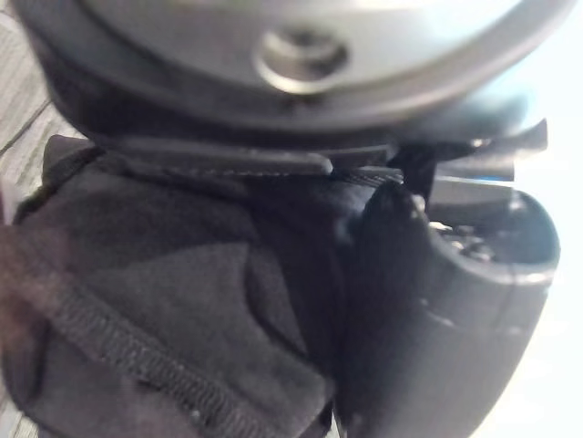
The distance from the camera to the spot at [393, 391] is 75 millimeters.
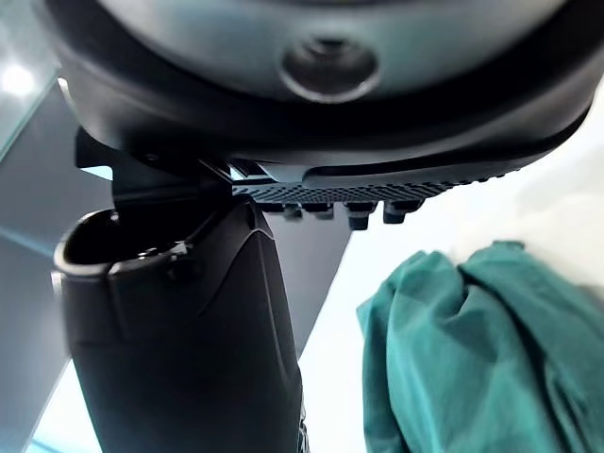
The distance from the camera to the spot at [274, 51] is 45 millimeters.
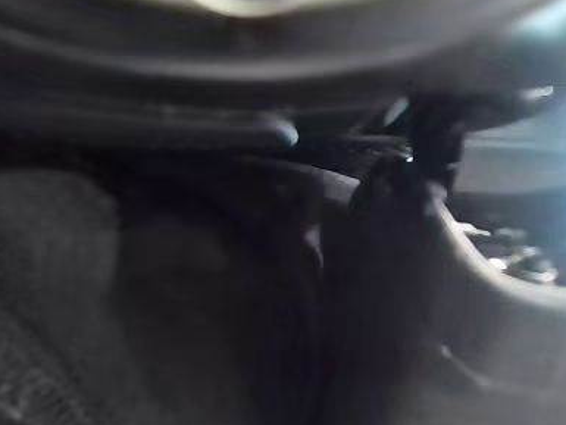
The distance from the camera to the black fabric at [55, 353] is 64 millimeters.
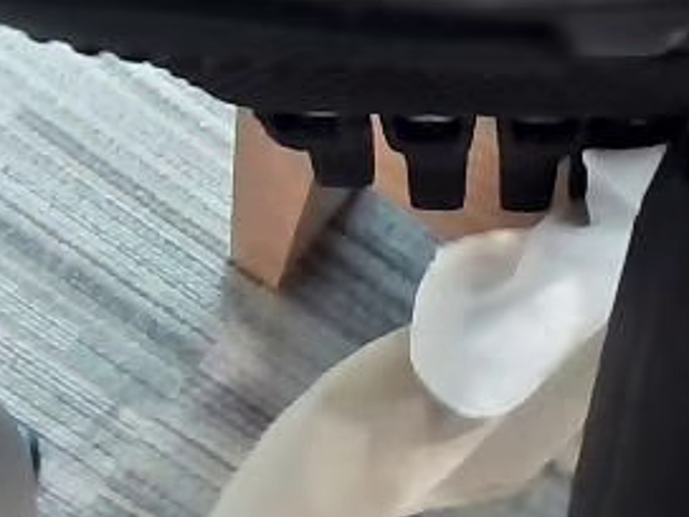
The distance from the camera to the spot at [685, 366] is 58 millimeters.
